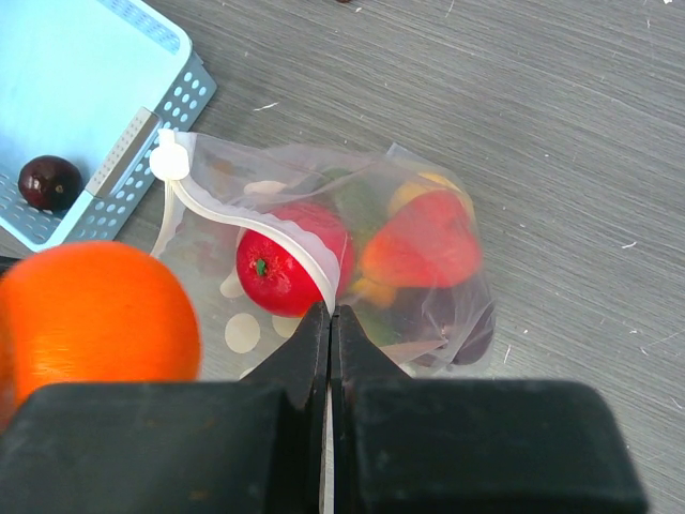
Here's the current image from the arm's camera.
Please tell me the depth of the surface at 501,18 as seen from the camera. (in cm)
36.8 centimetres.

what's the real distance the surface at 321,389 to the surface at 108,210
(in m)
0.352 metres.

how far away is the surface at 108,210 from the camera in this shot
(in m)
0.365 metres.

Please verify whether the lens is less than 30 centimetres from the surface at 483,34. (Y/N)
N.

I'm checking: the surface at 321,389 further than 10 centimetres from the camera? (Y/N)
N.

